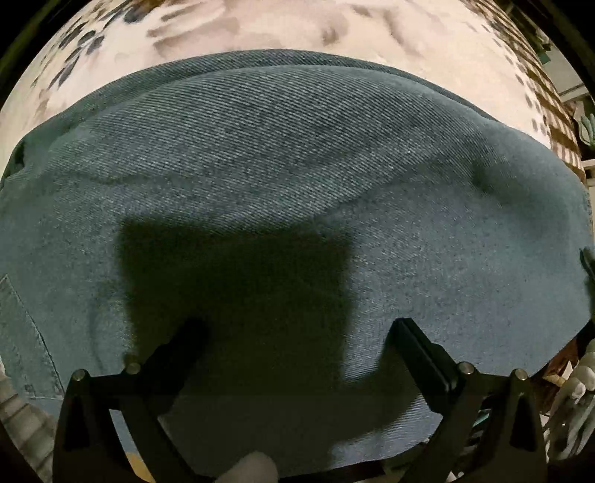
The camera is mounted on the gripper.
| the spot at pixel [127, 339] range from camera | 7.8 cm. |
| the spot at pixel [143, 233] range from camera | 6.8 cm. |
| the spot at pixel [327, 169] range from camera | 7.2 cm. |
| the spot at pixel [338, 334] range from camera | 9.3 cm. |
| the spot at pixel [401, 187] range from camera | 7.8 cm. |
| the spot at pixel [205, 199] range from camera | 6.9 cm. |
